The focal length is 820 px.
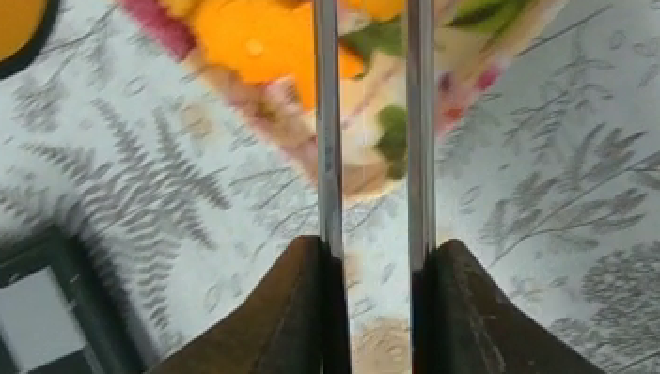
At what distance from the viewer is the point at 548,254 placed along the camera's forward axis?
29.1cm

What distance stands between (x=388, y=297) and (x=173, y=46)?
0.409ft

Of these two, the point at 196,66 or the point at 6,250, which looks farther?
the point at 6,250

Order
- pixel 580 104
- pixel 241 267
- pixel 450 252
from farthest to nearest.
pixel 241 267, pixel 580 104, pixel 450 252

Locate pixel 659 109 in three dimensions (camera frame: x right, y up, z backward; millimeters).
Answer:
(111, 26, -267)

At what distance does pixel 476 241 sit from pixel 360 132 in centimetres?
5.9

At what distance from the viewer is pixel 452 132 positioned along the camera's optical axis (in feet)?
0.959

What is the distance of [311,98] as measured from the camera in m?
0.295

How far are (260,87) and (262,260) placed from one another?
0.071 m

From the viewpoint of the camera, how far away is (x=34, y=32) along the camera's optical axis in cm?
33.9

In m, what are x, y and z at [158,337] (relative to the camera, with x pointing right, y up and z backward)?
(-0.072, -0.064, -0.355)

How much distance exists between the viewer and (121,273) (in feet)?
1.161

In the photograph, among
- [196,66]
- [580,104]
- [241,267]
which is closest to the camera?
[580,104]

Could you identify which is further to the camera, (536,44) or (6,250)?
(6,250)

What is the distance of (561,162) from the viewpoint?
0.282 m

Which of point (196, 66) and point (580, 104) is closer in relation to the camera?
point (580, 104)

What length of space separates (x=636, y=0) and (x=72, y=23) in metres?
0.218

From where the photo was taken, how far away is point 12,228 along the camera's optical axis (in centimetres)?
36.7

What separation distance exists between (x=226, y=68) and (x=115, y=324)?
11.9cm

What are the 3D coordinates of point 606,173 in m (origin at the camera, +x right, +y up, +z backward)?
(0.096, 0.005, -0.277)

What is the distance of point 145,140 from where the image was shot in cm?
33.5

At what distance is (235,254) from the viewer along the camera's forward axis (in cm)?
33.3

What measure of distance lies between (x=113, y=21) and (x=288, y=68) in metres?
0.084
